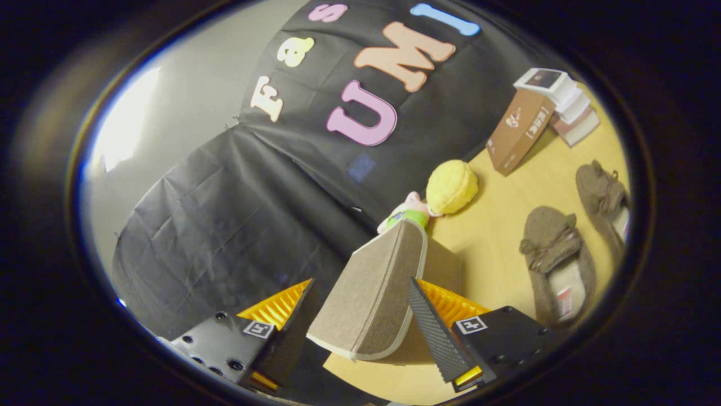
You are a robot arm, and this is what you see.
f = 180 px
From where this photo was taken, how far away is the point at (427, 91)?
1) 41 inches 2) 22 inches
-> 2
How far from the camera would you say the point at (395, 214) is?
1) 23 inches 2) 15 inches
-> 1
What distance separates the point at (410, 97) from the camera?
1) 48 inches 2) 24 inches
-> 2
